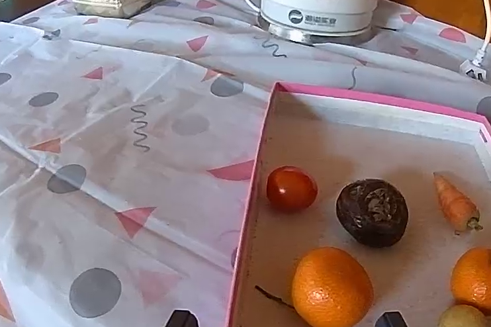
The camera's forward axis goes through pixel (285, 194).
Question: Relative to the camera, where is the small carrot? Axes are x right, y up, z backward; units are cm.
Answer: 11.3, 0.6, -25.5

